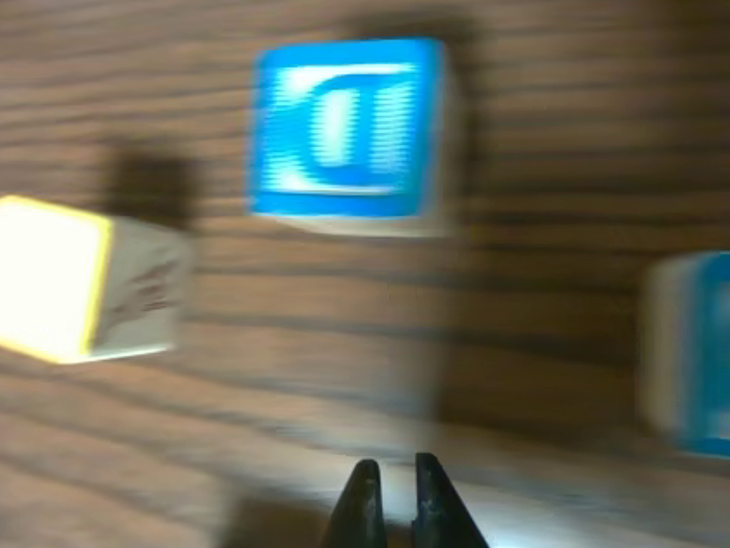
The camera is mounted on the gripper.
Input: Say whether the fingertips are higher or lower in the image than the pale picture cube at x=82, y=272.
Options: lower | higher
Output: lower
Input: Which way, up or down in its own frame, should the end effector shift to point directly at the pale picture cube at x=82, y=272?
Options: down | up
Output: up
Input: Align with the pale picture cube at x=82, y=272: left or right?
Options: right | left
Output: left
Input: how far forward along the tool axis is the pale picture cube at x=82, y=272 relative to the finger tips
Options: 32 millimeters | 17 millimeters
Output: 32 millimeters
